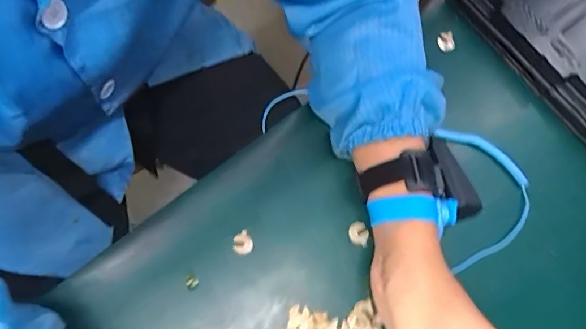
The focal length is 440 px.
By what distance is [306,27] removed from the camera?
406 mm

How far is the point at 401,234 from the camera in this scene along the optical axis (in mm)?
331

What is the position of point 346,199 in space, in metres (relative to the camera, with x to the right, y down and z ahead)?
(0.050, 0.033, 0.413)

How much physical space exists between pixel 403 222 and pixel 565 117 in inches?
9.35

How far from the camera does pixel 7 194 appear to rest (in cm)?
50.3

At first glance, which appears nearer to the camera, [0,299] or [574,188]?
[0,299]

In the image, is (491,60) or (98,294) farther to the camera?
(491,60)

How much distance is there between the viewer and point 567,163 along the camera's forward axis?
0.446 meters

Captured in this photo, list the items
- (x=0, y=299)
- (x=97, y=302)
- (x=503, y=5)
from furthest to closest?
1. (x=503, y=5)
2. (x=97, y=302)
3. (x=0, y=299)

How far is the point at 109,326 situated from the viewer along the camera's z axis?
367 millimetres

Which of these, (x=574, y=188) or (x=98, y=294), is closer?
(x=98, y=294)

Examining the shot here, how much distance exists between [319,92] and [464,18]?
18.3 cm

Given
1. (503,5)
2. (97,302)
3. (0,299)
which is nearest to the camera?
(0,299)

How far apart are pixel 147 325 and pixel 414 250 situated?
230 mm

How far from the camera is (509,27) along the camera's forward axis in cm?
43.8

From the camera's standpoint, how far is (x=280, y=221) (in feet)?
1.379

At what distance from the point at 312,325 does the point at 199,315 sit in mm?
97

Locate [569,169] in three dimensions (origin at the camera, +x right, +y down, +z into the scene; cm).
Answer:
(27.8, 0.5, 44.5)

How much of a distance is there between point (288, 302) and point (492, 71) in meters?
0.317

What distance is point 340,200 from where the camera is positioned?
41.4 centimetres

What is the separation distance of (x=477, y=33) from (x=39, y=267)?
0.560 m

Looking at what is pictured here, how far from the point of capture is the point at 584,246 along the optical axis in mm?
430

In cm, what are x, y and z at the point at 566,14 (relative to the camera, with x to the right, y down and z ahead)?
(29.9, -16.4, 48.3)
